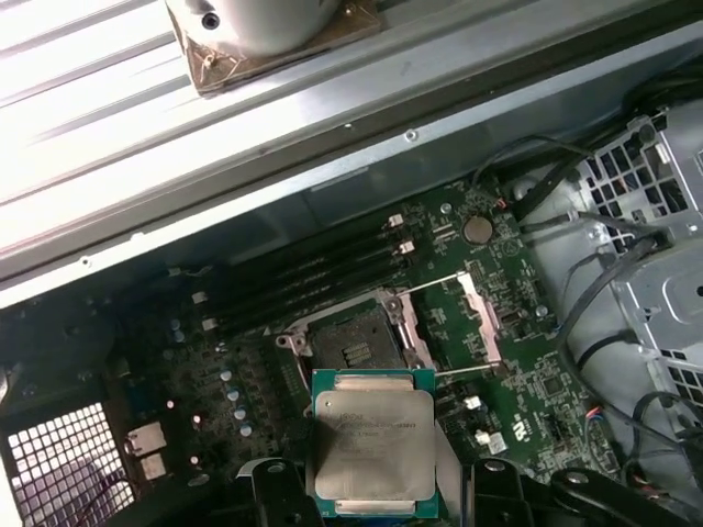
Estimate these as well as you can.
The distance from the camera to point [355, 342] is 12.2 in.
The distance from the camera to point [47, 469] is 8.7 in.
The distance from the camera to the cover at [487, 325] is 12.2 in.
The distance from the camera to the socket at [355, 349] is 12.2 in.
